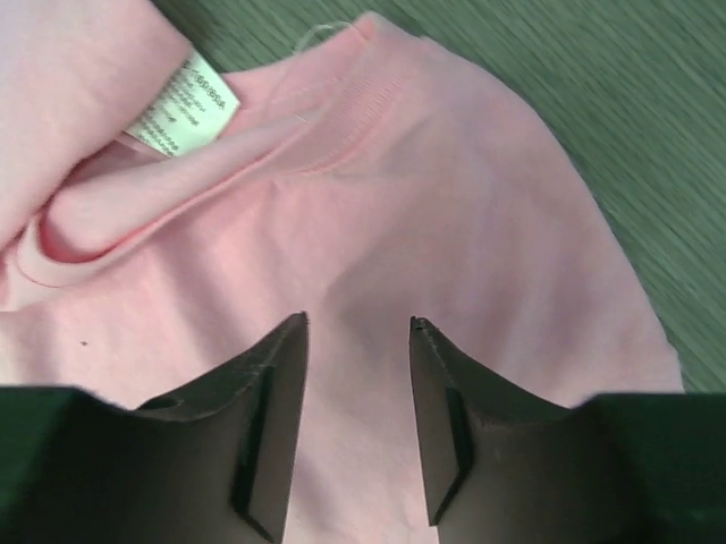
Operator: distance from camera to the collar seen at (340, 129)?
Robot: 6.1 in
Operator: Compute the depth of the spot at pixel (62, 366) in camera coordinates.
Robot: 7.6 in
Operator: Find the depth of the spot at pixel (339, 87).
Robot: 6.1 in
